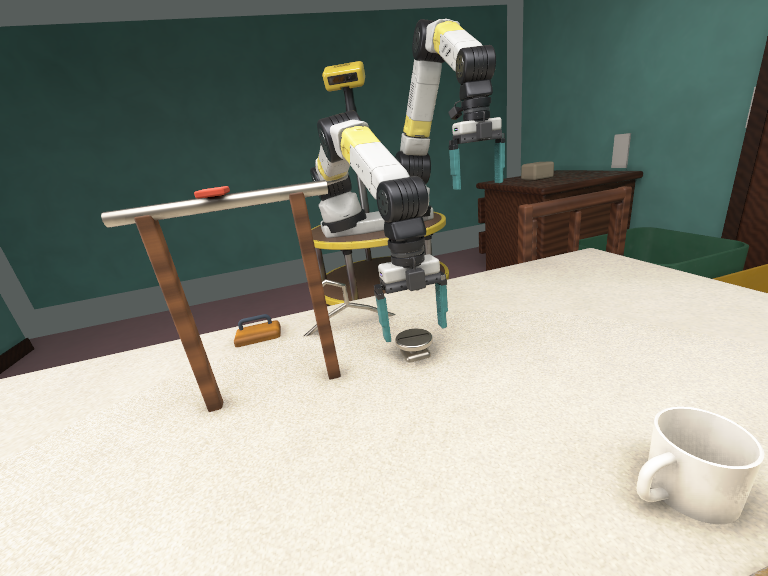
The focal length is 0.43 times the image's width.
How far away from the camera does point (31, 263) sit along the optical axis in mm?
3847

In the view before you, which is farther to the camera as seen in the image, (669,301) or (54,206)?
(54,206)

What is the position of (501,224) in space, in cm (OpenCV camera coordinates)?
(96.0, -51.9, 281.9)

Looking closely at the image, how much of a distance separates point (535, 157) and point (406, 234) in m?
3.311

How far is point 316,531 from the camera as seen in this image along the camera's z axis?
1.295 feet

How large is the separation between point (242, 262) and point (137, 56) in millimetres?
2344

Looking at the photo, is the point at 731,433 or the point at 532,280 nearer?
the point at 731,433

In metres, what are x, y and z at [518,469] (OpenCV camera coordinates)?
(0.170, 0.229, 0.436)

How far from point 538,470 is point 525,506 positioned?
55mm

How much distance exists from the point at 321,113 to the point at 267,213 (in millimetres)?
1376

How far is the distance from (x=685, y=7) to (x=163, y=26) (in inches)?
172.51

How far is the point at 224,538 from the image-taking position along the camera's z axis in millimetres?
400

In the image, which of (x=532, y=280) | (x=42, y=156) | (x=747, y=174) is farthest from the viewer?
(x=42, y=156)

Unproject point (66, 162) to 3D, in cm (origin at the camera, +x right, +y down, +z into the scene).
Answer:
(-335.8, -132.7, 364.9)

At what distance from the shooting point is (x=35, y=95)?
3.419m

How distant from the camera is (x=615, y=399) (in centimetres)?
52.6

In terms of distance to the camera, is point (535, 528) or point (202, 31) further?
point (202, 31)

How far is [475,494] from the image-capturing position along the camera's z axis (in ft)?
1.352

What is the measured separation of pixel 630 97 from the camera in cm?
235.8

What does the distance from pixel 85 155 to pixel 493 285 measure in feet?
15.156

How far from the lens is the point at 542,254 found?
2.434 metres

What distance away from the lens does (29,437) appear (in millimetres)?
617

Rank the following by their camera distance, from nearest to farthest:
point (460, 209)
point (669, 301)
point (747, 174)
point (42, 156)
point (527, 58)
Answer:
point (669, 301)
point (747, 174)
point (527, 58)
point (42, 156)
point (460, 209)
